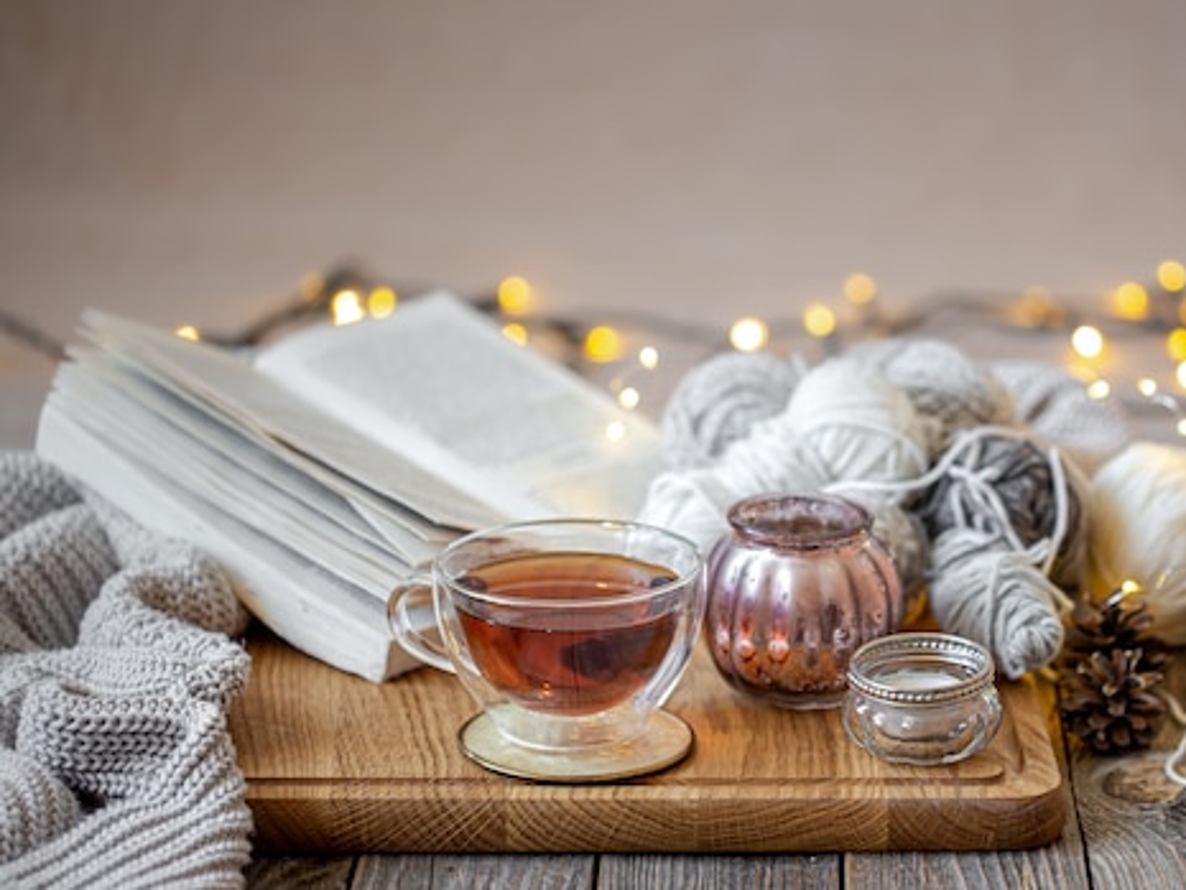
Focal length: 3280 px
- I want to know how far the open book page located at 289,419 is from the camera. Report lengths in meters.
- Roughly 1.480 m.
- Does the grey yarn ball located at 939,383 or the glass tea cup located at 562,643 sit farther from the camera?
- The grey yarn ball.
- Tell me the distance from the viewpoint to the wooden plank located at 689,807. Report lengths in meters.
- Roughly 1.280 m.
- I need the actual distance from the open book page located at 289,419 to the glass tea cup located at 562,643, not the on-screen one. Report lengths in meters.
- Roughly 0.252 m.
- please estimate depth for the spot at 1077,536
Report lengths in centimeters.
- Roughly 146.4 cm.
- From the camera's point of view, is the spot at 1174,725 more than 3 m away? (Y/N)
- N.
